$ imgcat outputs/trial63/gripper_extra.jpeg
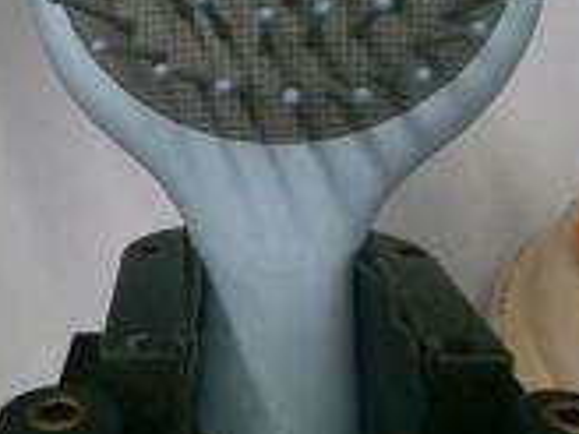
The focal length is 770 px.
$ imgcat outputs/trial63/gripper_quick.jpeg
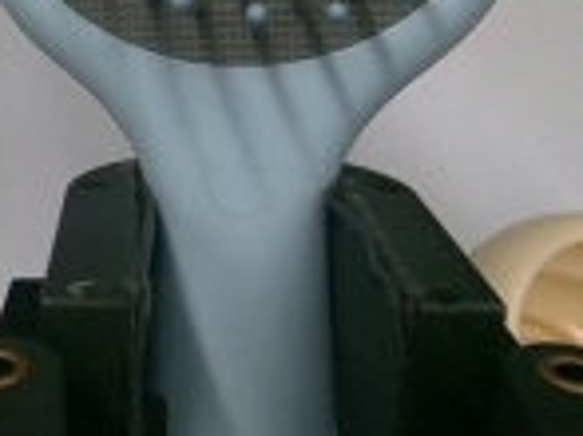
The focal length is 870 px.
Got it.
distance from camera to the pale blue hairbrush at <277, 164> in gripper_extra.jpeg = 8 cm
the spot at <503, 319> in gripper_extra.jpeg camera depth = 24 cm
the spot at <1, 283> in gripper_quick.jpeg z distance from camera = 29 cm
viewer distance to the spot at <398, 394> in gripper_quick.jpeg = 7 cm
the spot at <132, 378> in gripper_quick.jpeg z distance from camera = 7 cm
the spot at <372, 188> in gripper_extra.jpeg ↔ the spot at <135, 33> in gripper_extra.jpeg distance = 3 cm
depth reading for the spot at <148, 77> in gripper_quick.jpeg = 8 cm
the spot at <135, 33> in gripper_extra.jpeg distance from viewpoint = 8 cm
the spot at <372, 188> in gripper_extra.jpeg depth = 9 cm
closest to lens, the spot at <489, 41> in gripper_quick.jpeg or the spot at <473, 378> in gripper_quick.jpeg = The spot at <473, 378> in gripper_quick.jpeg
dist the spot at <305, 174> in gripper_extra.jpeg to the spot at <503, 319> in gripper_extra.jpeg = 18 cm
